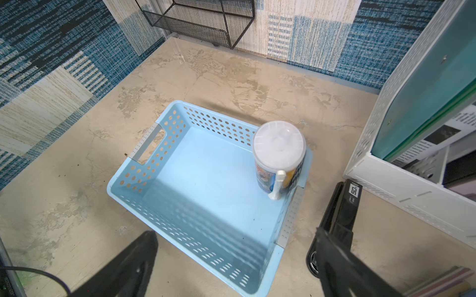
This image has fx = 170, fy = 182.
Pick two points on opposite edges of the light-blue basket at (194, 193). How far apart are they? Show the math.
Actual span ≈ 30.3 cm
Edges: (125, 159), (291, 228)
Span in pixels = √((291 - 125)² + (228 - 159)²) = 180 px
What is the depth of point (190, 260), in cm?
29.7
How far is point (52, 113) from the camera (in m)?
0.511
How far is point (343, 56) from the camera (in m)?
0.413
